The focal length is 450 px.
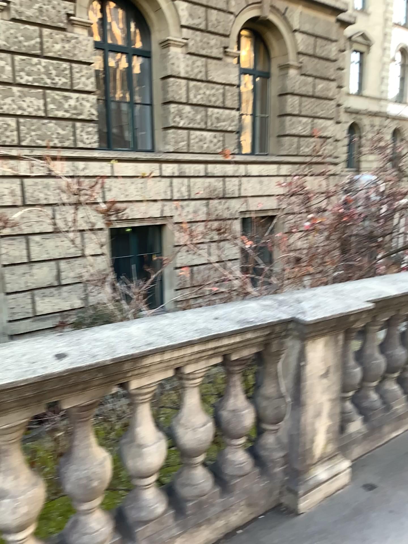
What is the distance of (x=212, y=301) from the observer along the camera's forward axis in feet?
8.22

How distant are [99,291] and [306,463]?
4.66 ft

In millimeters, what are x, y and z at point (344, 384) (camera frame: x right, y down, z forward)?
(871, 732, 2773)

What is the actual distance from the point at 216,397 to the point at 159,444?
15.9 inches

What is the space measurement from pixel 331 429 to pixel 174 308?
108 cm

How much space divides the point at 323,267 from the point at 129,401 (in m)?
1.57

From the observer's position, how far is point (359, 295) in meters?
2.37

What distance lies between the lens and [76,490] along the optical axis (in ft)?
5.48

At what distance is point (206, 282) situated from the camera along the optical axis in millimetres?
2904

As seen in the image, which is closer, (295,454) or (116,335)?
(116,335)

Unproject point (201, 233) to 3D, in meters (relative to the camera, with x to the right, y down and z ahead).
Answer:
(-0.01, -0.24, 3.27)

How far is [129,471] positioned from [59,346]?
672 millimetres

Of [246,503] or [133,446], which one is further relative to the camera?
[246,503]

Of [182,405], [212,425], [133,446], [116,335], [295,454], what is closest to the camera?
[116,335]

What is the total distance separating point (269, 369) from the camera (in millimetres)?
2295

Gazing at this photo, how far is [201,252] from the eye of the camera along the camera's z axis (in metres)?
3.28

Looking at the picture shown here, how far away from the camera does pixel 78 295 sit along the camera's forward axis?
2703 millimetres

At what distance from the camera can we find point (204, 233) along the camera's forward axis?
327 centimetres

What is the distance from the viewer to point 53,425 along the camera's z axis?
7.20ft

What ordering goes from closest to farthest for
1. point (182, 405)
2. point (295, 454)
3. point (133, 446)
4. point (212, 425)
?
point (133, 446) → point (182, 405) → point (212, 425) → point (295, 454)

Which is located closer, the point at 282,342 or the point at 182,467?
the point at 182,467

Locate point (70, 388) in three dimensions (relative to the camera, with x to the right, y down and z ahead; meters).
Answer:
(-0.45, 0.42, 1.53)

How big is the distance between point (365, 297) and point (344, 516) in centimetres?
111
